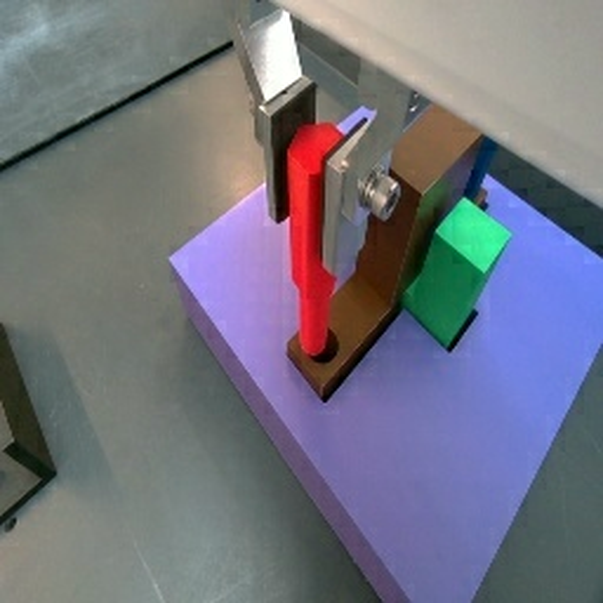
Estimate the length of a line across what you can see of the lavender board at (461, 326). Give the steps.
Real size ≈ 24.1 cm
Opposite edges: (280, 452), (579, 246)
Size in pixels = √((579 - 280)² + (452 - 246)²) = 363 px
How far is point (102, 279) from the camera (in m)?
0.316
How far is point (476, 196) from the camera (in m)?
0.275
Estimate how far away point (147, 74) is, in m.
0.433
